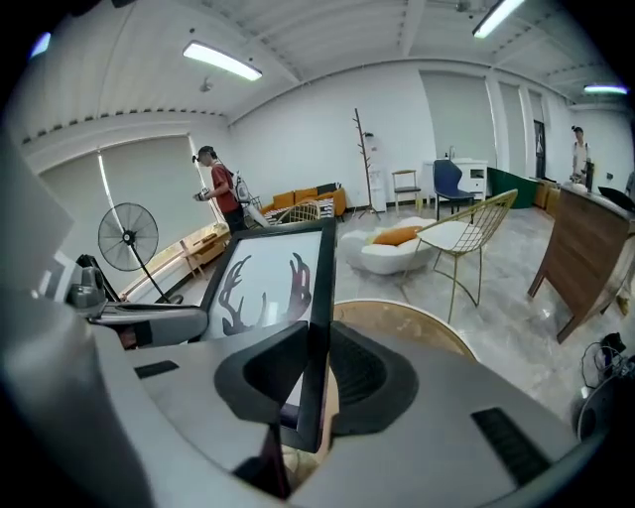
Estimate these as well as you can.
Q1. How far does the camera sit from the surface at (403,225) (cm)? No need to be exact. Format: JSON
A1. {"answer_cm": 142}

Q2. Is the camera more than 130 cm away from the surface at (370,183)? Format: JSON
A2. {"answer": true}

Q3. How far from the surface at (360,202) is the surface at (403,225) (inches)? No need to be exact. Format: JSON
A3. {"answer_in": 64}

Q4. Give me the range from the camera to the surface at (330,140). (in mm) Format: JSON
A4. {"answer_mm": 2474}

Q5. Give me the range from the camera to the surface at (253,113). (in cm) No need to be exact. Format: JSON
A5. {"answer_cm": 253}

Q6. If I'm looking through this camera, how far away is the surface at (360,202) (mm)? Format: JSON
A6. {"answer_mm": 2904}

